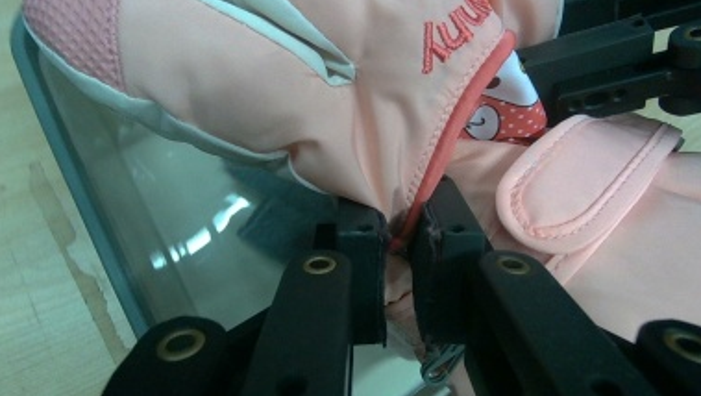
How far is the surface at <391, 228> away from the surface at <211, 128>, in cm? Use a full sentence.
The straight-line distance between the surface at <391, 228> and the surface at <211, 128> is 4.5cm.
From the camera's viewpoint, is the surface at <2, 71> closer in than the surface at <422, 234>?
no
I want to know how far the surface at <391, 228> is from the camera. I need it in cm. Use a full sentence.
The distance between the camera and the surface at <391, 228> comes out to 9.4cm.
